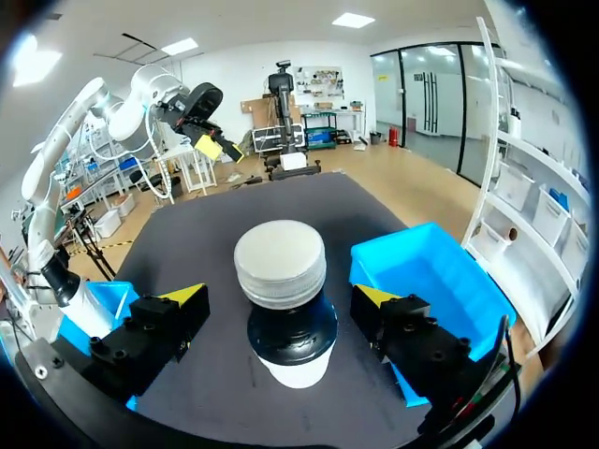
Out of point (x=150, y=184) and the bottle @ (x=282, y=310), the one further from the camera is point (x=150, y=184).
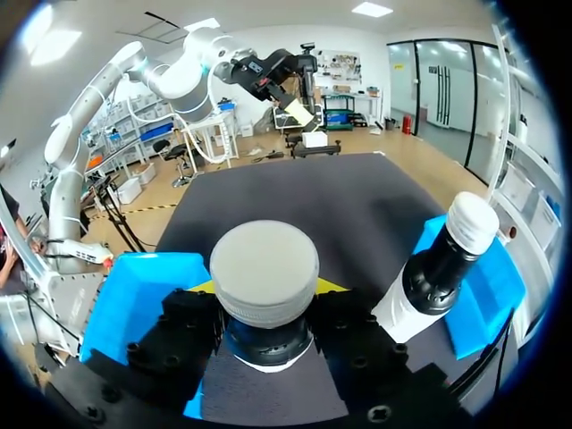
Out of point (x=336, y=120) and the cap @ (x=264, y=270), the one further from the camera is point (x=336, y=120).
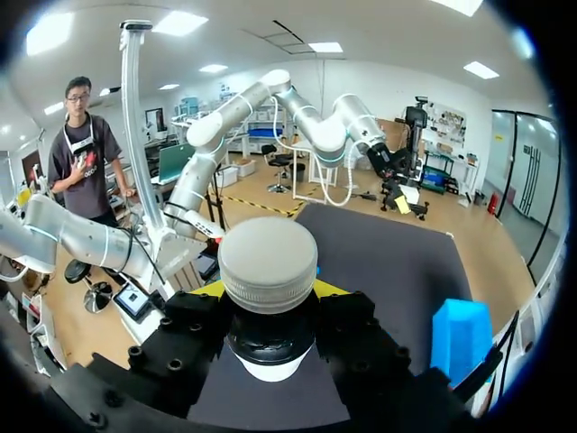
Out of point (x=349, y=104) and point (x=384, y=188), the one further from the camera is point (x=384, y=188).
